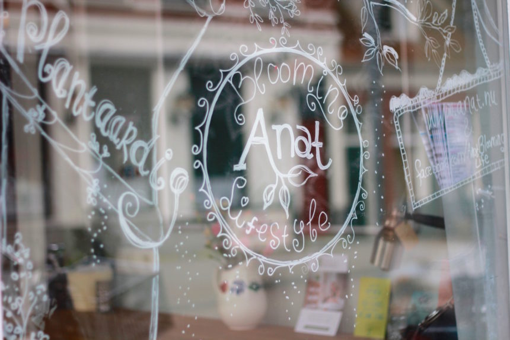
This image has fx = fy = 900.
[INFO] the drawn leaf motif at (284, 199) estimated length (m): 0.07
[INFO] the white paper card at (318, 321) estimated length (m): 0.10
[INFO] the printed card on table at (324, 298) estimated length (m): 0.19
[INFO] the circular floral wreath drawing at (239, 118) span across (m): 0.37
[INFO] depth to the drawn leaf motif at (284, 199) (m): 1.97
